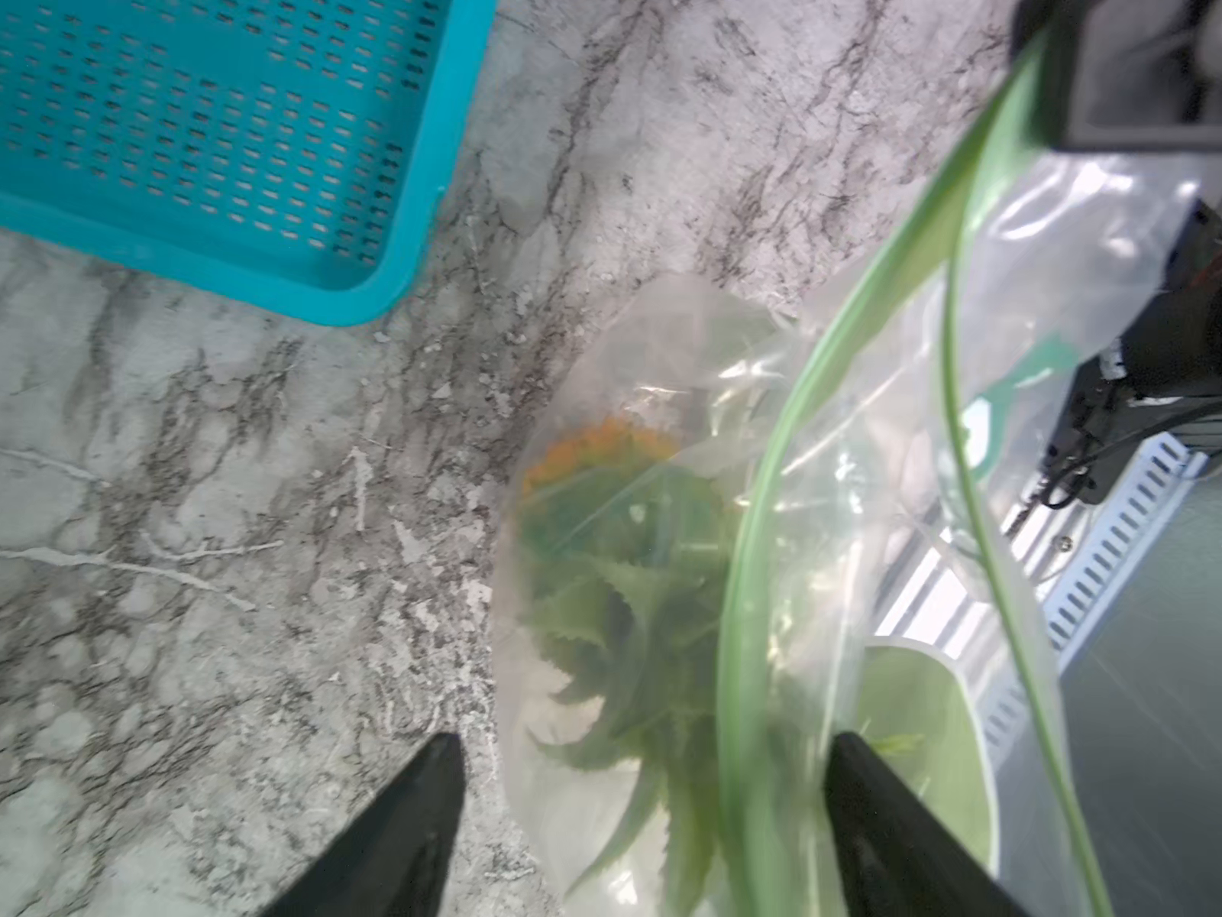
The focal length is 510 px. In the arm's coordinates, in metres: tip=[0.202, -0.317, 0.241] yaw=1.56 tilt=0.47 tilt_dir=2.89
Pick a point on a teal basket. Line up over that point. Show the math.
Teal basket: at (225, 144)
Where the gripper would land: (591, 549)
Error right in the picture ≈ -0.203 m
Error up in the picture ≈ 0.218 m
Picture right, in the arm's axes = (cos(yaw), sin(yaw)) = (cos(1.56), sin(1.56)) = (0.011, 1.000)
Picture up, in the arm's axes = (-sin(yaw), cos(yaw)) = (-1.000, 0.011)
Move = error right × picture right + error up × picture up = -0.203 × (0.011, 1.000) + 0.218 × (-1.000, 0.011) = (-0.220, -0.201) m
New position = tip + move = (0.202, -0.317) + (-0.220, -0.201) = (-0.018, -0.518) m
Distance to move = √((-0.220)² + (-0.201)²) = 0.298 m
Lined up to begin with (within 0.02 m)? 0.298 ≥ 0.02, so no
